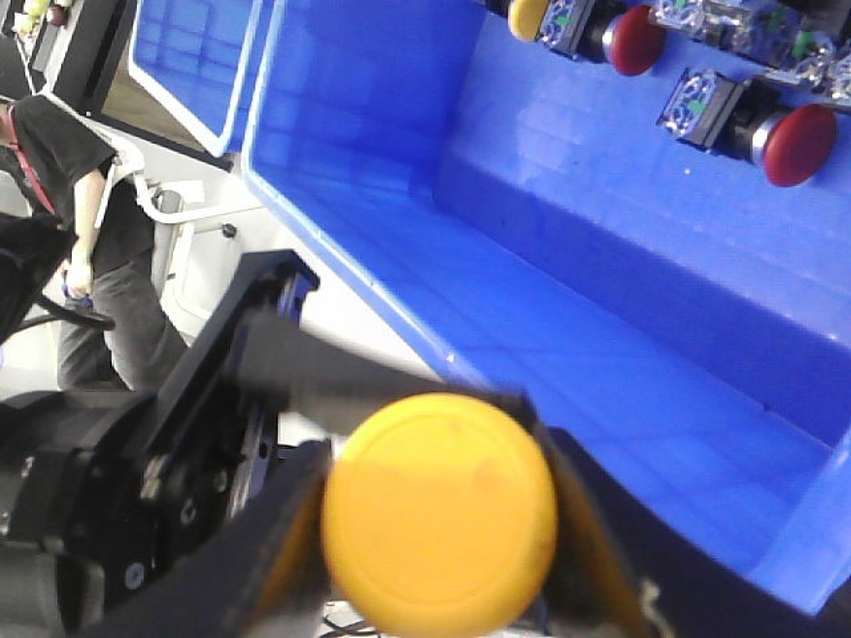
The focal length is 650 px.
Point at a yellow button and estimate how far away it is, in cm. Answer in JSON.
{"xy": [439, 508], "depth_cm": 9.1}
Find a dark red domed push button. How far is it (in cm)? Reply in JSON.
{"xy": [799, 145], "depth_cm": 30.0}
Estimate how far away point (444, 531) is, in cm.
9.0
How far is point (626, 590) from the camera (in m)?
0.069
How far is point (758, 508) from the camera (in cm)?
23.0
